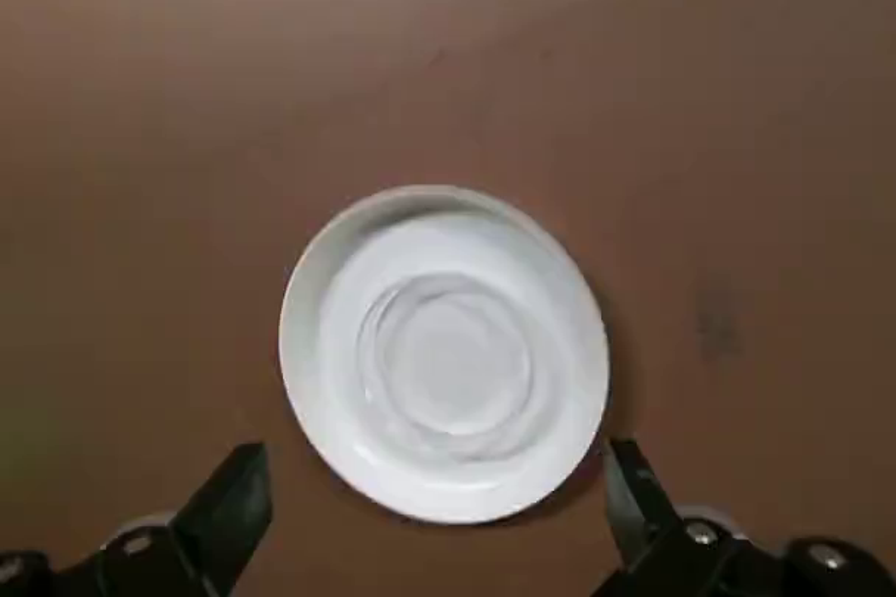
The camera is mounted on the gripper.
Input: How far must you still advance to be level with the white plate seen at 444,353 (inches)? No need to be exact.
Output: 6 inches
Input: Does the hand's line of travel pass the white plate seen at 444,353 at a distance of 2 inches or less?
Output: yes
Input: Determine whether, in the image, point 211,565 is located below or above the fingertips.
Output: below
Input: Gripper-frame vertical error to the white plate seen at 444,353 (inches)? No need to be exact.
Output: down 1 inch
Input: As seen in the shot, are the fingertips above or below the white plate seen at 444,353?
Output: below
